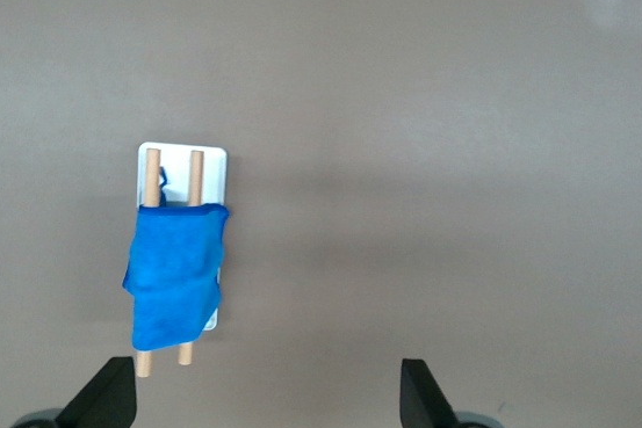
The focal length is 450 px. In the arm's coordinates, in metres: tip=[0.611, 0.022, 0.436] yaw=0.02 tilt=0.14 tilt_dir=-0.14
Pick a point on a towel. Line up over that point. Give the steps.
Towel: at (178, 242)
Spot straight below the gripper: (241, 227)
Gap right in the picture ≈ -0.068 m
Gap up in the picture ≈ 0.003 m
Picture right, in the arm's axes = (cos(yaw), sin(yaw)) = (cos(0.02), sin(0.02)) = (1.000, 0.020)
Picture up, in the arm's axes = (-sin(yaw), cos(yaw)) = (-0.020, 1.000)
Move = gap right · picture right + gap up · picture up = -0.068 · (1.000, 0.020) + 0.003 · (-0.020, 1.000) = (-0.068, 0.002) m
Goal = tip + move = (0.611, 0.022) + (-0.068, 0.002) = (0.543, 0.024) m
Length of the move = √((-0.068)² + 0.002²) = 0.068 m
Lined up before moving (within 0.02 m)? 0.068 ≥ 0.02, so no
